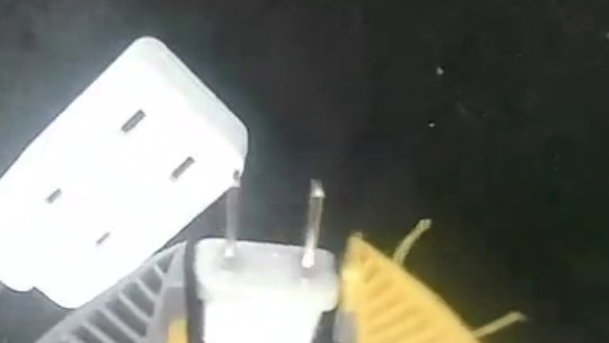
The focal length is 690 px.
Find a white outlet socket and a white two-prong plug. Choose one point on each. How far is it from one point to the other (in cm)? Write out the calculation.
White outlet socket: pixel (113, 172), depth ≈ 13.5 cm
White two-prong plug: pixel (256, 325), depth ≈ 12.8 cm
Offset in the image plane ≈ 3.9 cm
Depth offset = 13.5 − 12.8 = 0.7 cm
Straight-line distance = √(offset in the image plane² + depth offset²) = √(3.9² + 0.7²) = 4.0 cm
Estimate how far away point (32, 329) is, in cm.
16.6
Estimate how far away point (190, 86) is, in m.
0.135
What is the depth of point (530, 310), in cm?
16.5
